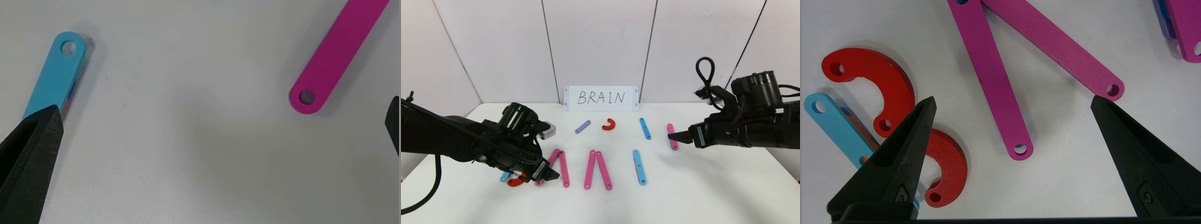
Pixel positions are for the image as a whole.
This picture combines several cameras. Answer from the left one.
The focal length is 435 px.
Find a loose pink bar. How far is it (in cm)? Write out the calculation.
Pixel: (354, 20)
Endpoints: (343, 8), (372, 27)
Apparent size = √((372 - 343)² + (27 - 8)²) = 35 px
Real size ≈ 1.9 cm
Distance from the camera = focal length · real size / apparent size = 435 · 1.9 / 35 = 23.6 cm
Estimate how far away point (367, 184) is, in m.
0.244
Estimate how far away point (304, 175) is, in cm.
24.8
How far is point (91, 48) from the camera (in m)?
0.266
